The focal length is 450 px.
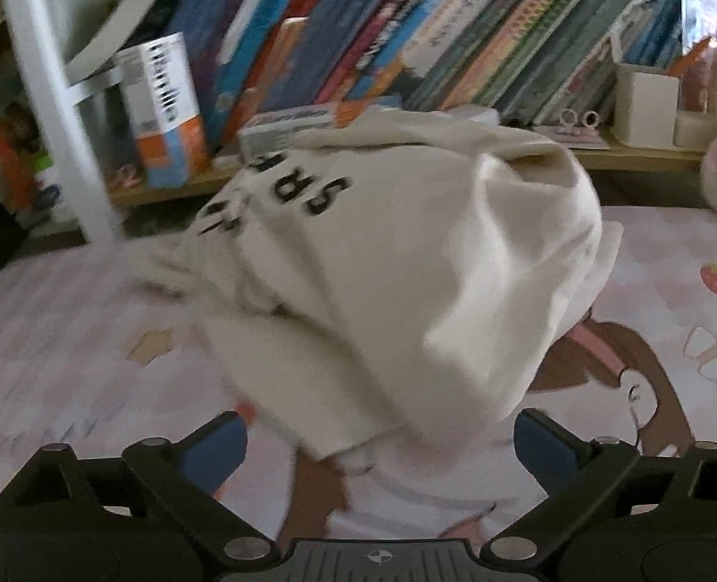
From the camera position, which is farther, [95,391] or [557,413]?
[95,391]

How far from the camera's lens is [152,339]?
0.284 m

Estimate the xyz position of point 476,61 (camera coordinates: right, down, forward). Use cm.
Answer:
(10.7, -21.6, 37.7)

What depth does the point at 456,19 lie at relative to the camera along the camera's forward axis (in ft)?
1.184

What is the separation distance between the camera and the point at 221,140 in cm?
44.5

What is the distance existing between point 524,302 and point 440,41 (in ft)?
1.012

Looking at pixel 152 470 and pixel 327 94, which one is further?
pixel 327 94

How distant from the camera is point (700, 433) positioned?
0.538 feet

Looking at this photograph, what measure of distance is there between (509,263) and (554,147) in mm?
58

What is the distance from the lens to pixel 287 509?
0.176 meters

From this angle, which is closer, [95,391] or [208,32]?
[95,391]

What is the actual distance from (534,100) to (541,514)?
409 millimetres

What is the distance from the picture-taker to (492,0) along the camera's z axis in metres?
0.351

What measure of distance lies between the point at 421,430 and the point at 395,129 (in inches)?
6.22

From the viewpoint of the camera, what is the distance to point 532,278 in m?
0.185

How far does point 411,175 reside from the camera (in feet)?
0.644

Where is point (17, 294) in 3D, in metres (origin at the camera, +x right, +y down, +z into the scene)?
(-0.366, 0.000, 0.389)
